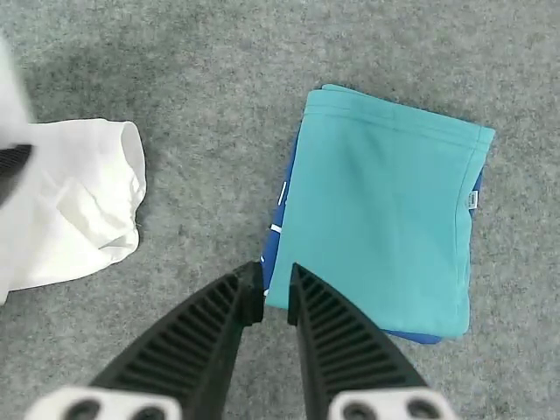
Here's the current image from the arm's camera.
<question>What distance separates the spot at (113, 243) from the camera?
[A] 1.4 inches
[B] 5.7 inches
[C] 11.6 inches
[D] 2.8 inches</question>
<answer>[C]</answer>
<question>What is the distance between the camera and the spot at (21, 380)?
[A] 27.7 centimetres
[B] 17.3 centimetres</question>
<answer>[A]</answer>
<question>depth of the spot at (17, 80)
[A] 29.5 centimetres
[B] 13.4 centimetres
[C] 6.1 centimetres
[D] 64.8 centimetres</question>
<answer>[A]</answer>
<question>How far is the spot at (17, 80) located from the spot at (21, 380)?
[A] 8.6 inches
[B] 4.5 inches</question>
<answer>[A]</answer>
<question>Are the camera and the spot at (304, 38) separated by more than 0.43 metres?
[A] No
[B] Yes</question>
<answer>[A]</answer>
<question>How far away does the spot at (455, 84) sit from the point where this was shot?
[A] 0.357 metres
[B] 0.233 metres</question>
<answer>[A]</answer>
